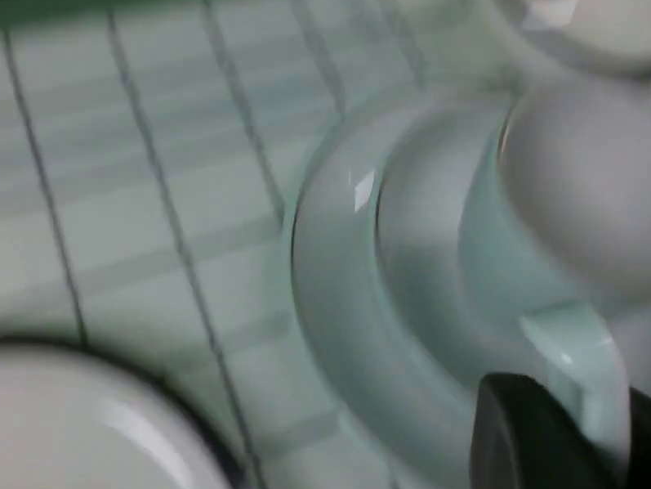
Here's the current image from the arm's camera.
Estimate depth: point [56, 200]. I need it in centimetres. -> 33.3 cm.
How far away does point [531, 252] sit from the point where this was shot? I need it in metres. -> 0.258 m.
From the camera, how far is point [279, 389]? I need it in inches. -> 12.1 in.
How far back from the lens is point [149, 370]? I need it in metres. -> 0.300 m.
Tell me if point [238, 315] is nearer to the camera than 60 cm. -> Yes.
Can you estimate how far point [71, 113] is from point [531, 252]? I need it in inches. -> 9.1 in.
